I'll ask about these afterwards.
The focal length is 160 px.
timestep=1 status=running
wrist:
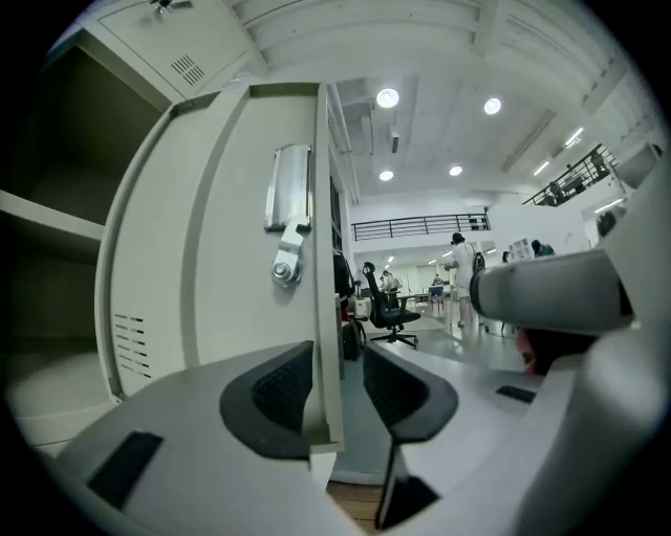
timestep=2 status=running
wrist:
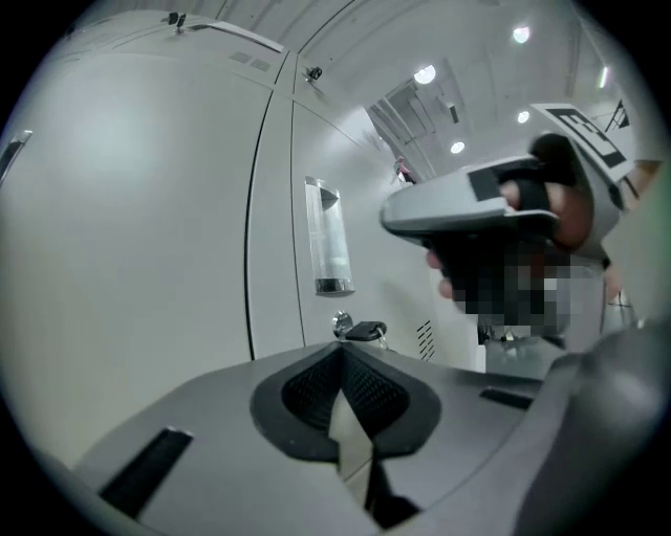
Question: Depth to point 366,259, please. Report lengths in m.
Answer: 0.16

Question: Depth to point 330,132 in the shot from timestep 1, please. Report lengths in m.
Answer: 3.37

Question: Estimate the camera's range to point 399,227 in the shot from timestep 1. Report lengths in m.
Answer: 5.81

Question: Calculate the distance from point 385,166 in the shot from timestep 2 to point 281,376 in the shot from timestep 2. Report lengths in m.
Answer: 0.39

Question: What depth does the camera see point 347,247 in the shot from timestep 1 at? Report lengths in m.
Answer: 5.27

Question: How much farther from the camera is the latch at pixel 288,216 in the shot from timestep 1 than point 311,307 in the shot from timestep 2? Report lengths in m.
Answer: 0.02

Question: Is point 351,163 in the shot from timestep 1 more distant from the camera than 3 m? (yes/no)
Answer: Yes.

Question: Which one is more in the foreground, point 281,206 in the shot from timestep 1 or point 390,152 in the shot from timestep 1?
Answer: point 281,206 in the shot from timestep 1

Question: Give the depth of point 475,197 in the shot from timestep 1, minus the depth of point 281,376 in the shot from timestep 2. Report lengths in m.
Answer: 4.99

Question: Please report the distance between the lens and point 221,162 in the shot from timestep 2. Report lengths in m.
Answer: 0.08

